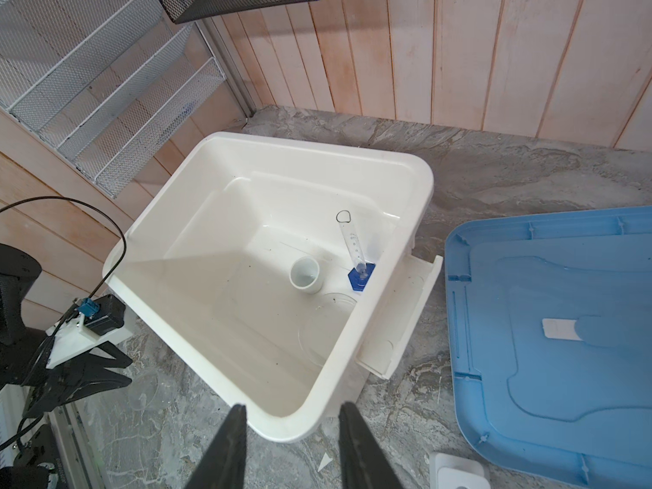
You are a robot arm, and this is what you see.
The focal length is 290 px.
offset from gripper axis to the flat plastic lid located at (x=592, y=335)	289 millimeters to the right, then 101 millimeters down.
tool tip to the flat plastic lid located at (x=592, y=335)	339 millimeters.
